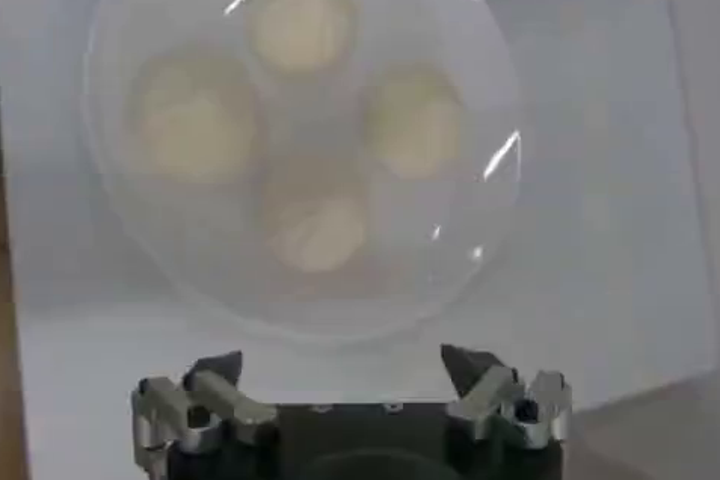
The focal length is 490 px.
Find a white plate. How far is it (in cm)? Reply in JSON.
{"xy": [172, 6], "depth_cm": 31.3}
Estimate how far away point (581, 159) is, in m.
0.421
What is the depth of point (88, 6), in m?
0.311
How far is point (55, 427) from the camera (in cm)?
28.5
